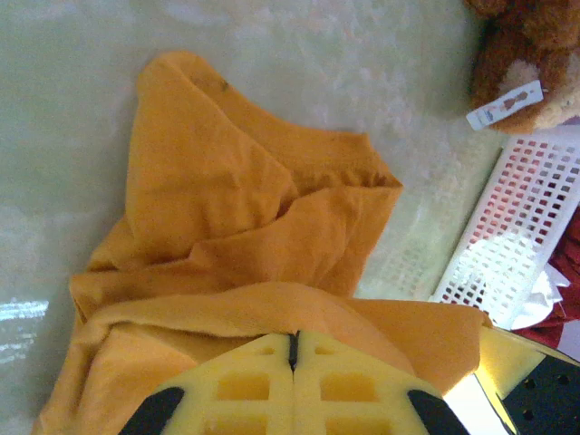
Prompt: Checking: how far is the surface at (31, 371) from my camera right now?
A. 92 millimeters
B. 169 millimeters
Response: B.

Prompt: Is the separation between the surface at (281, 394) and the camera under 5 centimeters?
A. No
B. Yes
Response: A.

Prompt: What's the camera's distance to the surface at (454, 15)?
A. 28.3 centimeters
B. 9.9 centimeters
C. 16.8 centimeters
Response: A.

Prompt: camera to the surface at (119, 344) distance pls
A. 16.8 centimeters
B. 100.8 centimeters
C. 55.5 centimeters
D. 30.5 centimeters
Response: A.

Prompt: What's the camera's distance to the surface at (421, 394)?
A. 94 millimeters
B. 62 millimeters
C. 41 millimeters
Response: B.

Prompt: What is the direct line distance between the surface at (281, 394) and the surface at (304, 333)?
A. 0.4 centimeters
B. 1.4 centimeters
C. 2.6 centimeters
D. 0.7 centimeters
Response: C.

